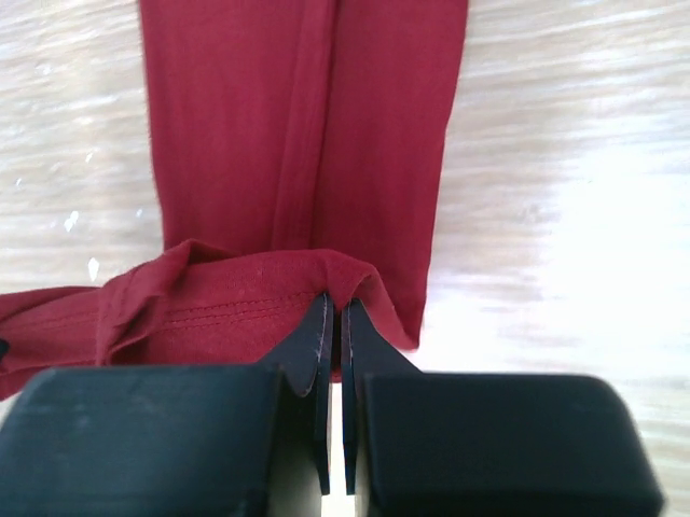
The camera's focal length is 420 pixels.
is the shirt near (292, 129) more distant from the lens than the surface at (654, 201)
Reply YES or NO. YES
